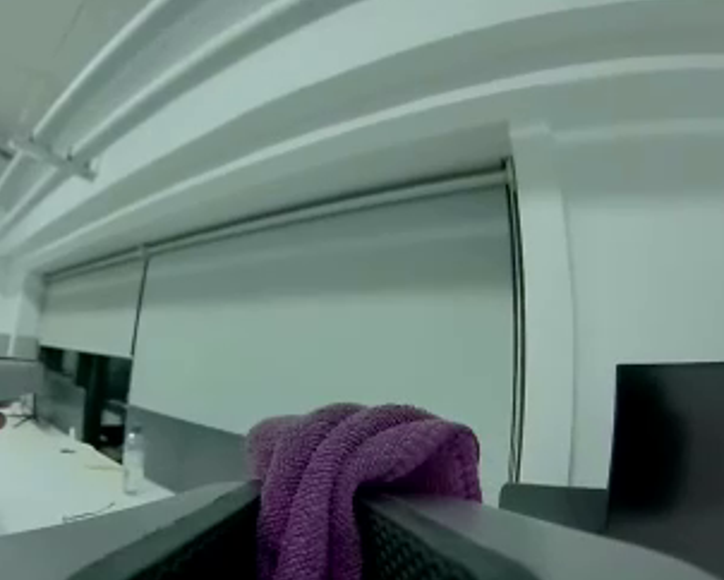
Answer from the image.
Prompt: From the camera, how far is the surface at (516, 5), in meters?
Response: Approximately 0.743 meters.

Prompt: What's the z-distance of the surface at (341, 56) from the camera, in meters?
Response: Somewhere near 0.954 meters.

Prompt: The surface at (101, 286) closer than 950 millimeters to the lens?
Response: No

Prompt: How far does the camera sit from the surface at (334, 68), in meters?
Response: 0.956 meters from the camera.

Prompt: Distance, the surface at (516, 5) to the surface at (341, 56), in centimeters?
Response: roughly 48.8 centimeters

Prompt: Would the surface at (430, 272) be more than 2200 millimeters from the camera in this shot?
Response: No

